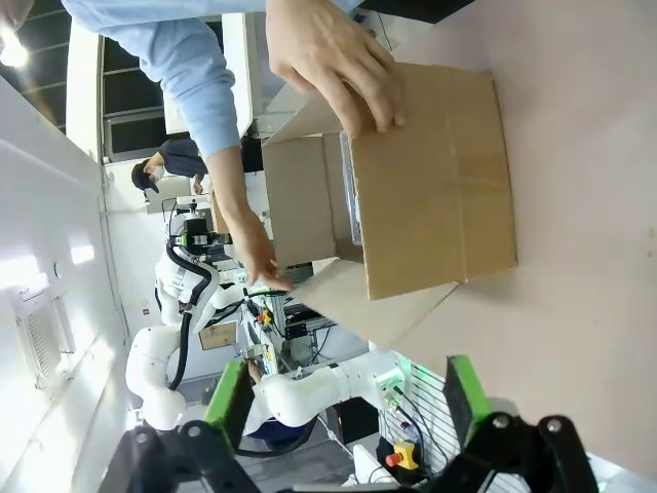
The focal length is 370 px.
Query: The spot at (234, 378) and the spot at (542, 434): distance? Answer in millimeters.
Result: About 102 millimeters, straight-line.
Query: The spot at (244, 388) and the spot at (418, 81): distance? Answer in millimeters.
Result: About 311 millimeters, straight-line.
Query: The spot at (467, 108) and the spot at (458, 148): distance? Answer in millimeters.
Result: About 47 millimeters, straight-line.
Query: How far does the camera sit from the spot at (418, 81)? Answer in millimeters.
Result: I'd say 321 millimeters.
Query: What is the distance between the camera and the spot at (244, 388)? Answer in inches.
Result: Around 5.2 inches.
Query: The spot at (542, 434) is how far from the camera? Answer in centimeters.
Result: 8.3 centimeters from the camera.
